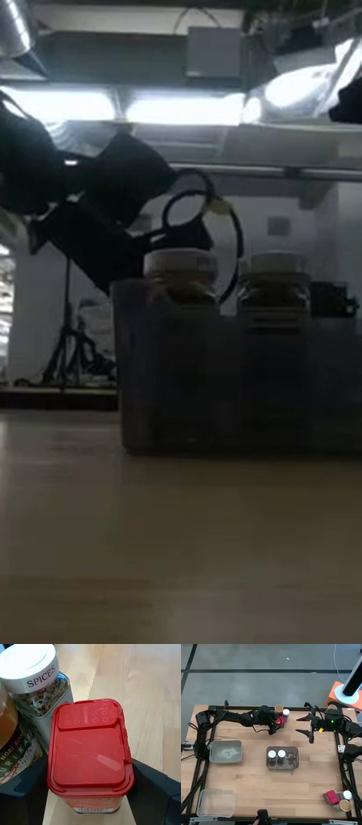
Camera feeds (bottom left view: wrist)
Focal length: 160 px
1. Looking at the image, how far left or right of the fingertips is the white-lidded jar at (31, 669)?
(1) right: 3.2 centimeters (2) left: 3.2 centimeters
2
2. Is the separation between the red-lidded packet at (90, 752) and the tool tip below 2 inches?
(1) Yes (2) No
1
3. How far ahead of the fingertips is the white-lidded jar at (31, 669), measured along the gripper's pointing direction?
1.5 centimeters
